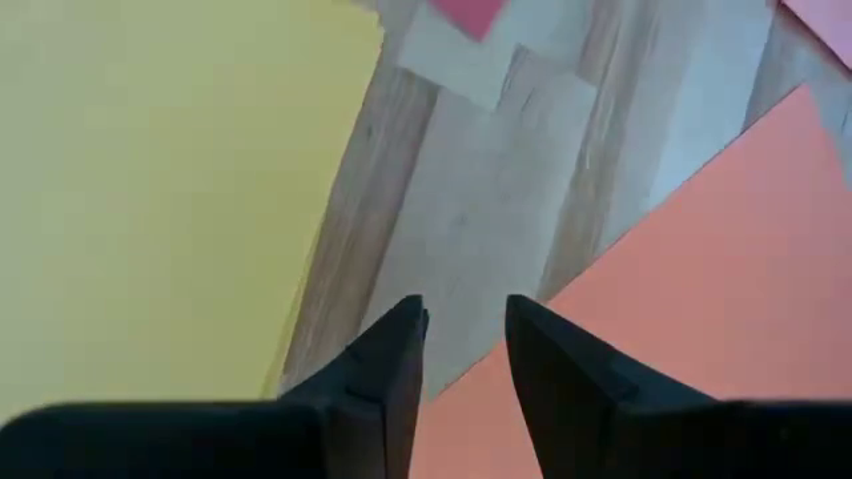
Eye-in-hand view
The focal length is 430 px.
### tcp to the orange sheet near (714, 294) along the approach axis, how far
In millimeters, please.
The orange sheet near (714, 294): 109mm.

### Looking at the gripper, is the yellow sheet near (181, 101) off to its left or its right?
Hmm, left.

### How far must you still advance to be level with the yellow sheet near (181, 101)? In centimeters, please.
The yellow sheet near (181, 101): 5.3cm.

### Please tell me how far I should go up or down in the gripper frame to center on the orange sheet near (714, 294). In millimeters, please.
Move 48mm down.

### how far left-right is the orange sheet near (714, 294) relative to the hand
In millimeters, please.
Roughly 142mm right.

